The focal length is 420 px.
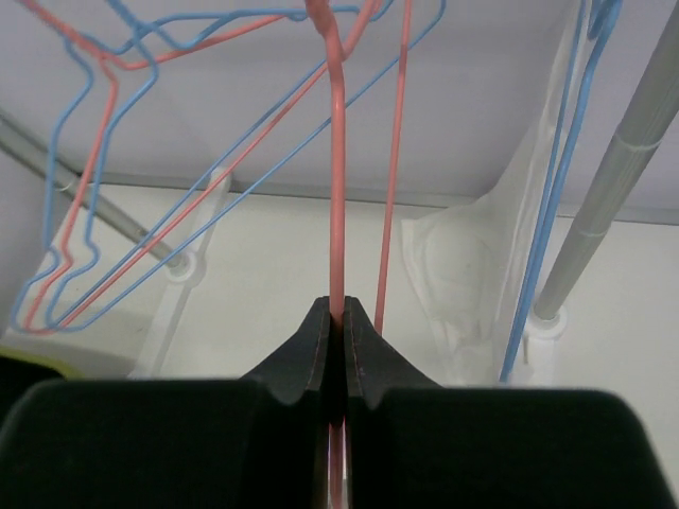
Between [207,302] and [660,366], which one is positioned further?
[207,302]

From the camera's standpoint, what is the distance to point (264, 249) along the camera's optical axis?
2.128 feet

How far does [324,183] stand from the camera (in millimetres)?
668

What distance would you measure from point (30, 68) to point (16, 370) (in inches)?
16.14

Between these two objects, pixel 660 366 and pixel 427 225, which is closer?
pixel 660 366

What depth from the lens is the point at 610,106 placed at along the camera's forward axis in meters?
0.425

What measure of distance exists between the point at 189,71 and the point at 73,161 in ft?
1.431

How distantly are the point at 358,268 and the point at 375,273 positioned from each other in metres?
0.026

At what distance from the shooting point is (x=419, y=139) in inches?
20.97

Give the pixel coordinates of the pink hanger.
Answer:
(336,191)

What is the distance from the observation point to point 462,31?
387 mm

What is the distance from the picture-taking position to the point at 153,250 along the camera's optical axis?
0.568 metres

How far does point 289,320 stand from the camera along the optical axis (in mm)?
590

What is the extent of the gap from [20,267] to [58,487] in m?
0.934

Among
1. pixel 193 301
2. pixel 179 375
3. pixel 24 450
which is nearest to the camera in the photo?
pixel 24 450

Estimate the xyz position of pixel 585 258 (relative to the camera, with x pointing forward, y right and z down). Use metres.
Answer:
(0.325, 0.194, -0.001)

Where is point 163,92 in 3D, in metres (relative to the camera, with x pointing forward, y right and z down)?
(0.557, -0.240, -0.227)

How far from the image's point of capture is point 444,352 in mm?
526
